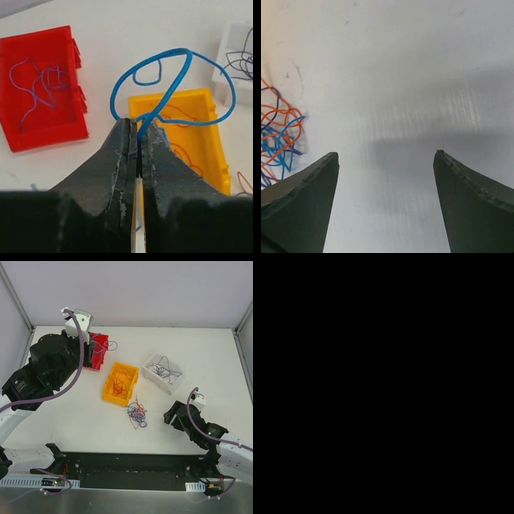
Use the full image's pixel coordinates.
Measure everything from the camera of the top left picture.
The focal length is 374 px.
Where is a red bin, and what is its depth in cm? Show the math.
Position in the image: (33, 38)
Opposite edges: (31, 32), (46, 143)
Size in the image = sqrt((46 - 31)^2 + (143 - 32)^2) = 112 px
Physical size ≈ 18.3 cm
Depth = focal length * physical size / size in the image = 374 * 18.3 / 112 = 61.1 cm
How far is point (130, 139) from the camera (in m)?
0.116
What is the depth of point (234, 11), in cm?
70.0
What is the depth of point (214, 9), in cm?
70.4
